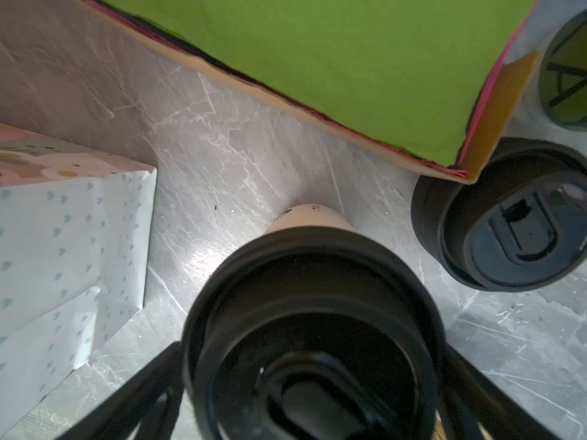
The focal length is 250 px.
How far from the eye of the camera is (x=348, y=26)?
11.8 centimetres

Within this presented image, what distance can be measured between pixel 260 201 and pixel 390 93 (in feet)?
0.35

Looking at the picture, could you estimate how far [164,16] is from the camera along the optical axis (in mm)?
112

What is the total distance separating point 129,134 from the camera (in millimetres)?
180

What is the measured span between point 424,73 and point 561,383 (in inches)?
11.20

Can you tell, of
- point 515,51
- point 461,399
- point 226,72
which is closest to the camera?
point 461,399

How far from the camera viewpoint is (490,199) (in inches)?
4.76

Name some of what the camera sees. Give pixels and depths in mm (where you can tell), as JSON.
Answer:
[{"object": "black lid", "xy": [310, 304]}, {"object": "green napkin", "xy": [326, 65], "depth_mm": 122}]

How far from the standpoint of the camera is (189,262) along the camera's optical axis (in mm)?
201

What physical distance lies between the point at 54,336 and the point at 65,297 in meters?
0.02

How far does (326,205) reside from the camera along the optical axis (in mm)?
184

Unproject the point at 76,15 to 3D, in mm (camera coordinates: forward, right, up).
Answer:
(165, -139, 123)

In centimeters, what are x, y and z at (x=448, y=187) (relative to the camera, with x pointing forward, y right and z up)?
(13.9, 9.1, 1.8)

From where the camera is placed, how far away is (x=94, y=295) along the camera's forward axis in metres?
0.15

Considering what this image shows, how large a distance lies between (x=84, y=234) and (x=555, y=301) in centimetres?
33.2

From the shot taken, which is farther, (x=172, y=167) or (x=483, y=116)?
(x=172, y=167)

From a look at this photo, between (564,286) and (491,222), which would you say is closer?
(491,222)

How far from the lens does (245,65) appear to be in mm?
115
